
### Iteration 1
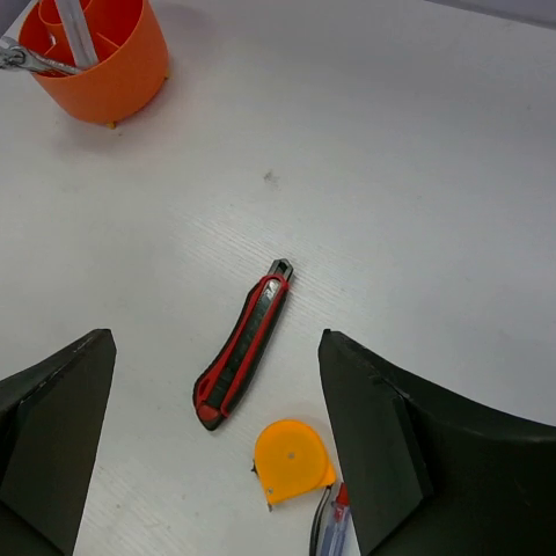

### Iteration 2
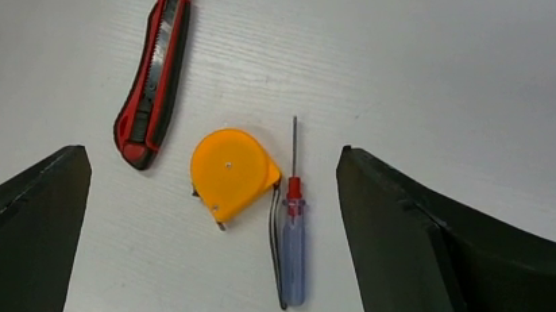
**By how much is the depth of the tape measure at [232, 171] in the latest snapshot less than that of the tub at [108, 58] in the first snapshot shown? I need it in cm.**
7.6 cm

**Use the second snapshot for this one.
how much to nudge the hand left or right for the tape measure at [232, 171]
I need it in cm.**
right: 1.5 cm

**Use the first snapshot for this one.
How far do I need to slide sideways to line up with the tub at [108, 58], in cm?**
left: 10.6 cm

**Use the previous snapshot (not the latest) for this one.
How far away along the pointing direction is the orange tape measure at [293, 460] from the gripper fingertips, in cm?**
about 4.0 cm

